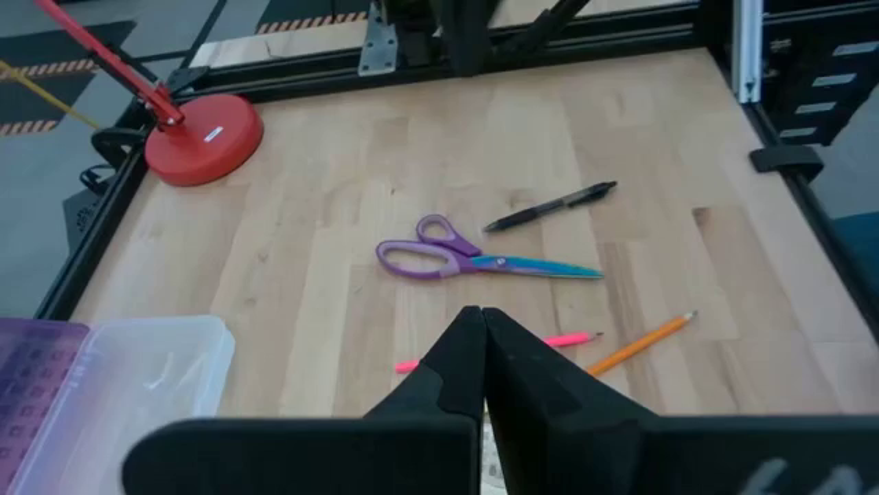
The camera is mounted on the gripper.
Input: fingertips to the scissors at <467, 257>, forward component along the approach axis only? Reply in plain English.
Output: The scissors at <467, 257> are 11.4 inches ahead.
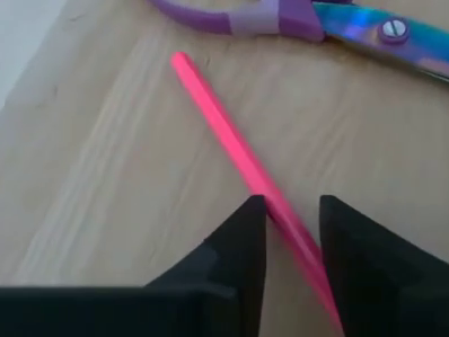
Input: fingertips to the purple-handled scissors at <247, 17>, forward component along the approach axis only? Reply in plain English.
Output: The purple-handled scissors at <247, 17> are 1.5 inches ahead.
